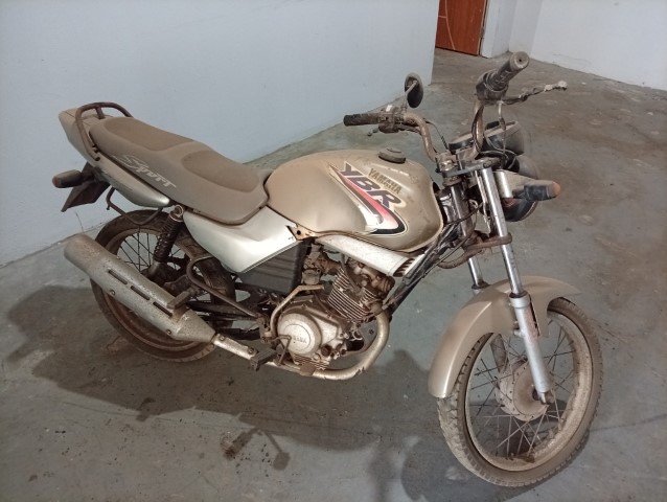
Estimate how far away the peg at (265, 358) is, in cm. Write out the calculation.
Opposite edges: (251, 367), (275, 349)
Real span ≈ 8.8 cm
Apparent span = √((275 − 251)² + (367 − 349)²) = 30 px
Focal length ≈ 500 px
Distance = focal length × real span / apparent span = 500 × 8.8 / 30 = 146.7 cm
